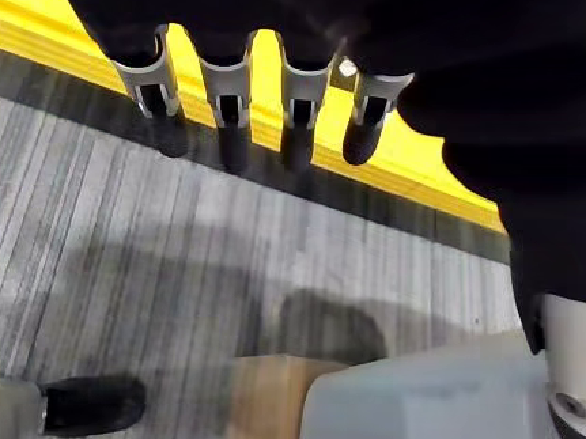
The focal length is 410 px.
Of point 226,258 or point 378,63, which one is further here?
point 226,258

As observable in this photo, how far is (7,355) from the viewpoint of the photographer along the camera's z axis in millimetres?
482

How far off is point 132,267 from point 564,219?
21.64 inches

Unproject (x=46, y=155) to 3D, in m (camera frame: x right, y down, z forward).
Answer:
(-0.316, -0.082, 0.552)

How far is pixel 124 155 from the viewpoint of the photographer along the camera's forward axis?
0.584m

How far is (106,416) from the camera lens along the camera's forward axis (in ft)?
1.583

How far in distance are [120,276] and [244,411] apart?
0.770 feet

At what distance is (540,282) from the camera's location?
79 millimetres

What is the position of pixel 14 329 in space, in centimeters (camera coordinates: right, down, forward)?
(-31.7, 12.6, 49.1)

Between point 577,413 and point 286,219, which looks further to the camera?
point 286,219

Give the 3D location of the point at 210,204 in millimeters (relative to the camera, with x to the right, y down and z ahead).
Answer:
(-120, -22, 605)

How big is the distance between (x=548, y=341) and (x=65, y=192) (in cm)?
57.7

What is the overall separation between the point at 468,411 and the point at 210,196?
18.22 inches

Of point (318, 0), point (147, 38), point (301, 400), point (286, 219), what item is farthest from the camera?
point (286, 219)

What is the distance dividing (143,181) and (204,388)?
0.944 feet

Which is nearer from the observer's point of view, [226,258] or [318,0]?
[318,0]

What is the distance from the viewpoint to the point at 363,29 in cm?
6.3

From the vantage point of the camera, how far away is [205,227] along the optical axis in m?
0.594

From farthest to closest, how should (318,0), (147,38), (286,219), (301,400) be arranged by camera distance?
1. (286,219)
2. (301,400)
3. (147,38)
4. (318,0)

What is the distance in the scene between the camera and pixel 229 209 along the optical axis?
613mm

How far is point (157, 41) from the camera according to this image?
0.107 metres

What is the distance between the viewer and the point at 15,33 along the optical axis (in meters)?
0.450

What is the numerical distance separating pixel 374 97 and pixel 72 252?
0.508m
